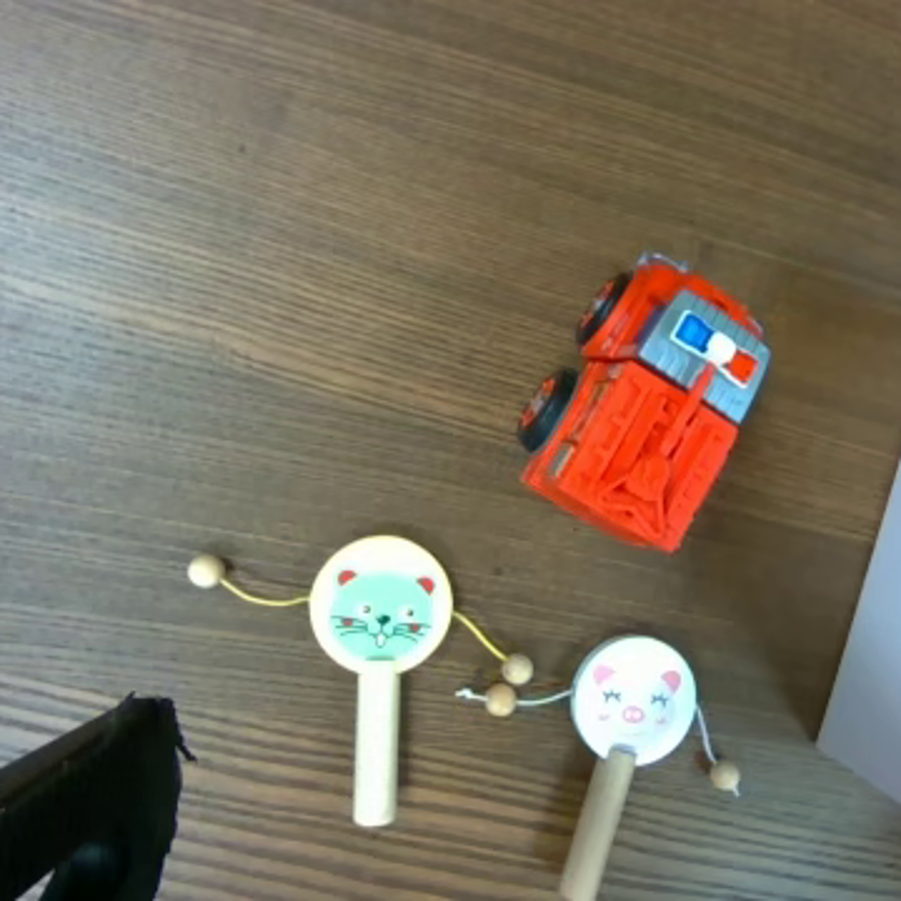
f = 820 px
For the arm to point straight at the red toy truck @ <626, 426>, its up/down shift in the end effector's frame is 31 mm down.
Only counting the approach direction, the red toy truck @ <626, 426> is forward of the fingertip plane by 157 mm.
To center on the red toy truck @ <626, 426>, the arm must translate right.
